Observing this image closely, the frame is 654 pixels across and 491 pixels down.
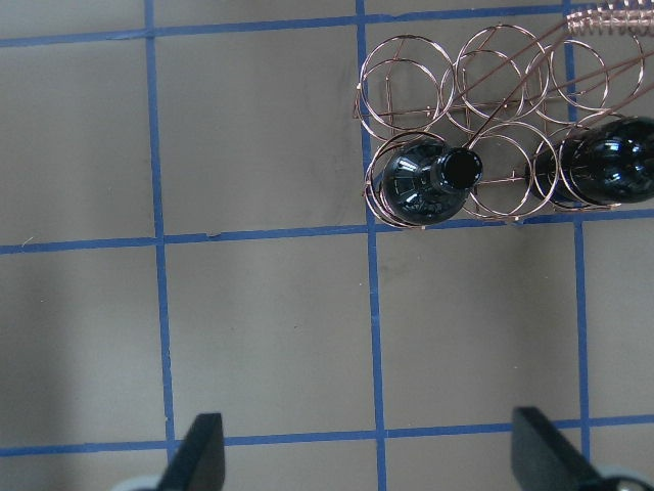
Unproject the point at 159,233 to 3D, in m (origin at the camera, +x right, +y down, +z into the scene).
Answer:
(-0.201, -0.010, 0.547)

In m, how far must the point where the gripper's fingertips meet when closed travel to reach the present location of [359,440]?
0.429

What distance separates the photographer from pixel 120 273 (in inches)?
21.61

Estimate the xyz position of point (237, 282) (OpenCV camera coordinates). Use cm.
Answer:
(-11.1, 4.7, 54.9)

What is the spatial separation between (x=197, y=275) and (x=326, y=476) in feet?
0.916

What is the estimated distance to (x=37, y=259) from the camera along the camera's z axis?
549 mm

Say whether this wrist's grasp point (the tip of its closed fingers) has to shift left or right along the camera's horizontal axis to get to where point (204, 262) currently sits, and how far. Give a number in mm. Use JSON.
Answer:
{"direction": "left", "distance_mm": 160}

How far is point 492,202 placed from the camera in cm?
54.3

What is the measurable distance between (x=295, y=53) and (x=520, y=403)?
0.482 m

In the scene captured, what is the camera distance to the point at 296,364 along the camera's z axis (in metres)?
0.551

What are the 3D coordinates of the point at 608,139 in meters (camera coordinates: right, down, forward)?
(0.228, -0.085, 0.389)

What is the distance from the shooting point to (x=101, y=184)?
0.546 meters

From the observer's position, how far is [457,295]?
1.797ft

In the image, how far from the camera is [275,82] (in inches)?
21.40

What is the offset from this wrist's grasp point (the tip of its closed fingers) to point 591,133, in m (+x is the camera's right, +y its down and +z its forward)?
(0.216, -0.156, 0.255)

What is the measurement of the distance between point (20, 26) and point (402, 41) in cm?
44.2

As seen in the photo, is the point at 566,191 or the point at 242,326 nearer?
the point at 566,191

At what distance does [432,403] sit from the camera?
55.1 centimetres

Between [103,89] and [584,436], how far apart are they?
0.690 m

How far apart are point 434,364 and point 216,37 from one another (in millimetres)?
455

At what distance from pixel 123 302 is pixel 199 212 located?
0.138 metres

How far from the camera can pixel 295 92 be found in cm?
54.4

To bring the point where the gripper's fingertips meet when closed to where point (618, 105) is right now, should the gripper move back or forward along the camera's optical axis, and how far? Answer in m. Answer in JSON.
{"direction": "forward", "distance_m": 0.247}
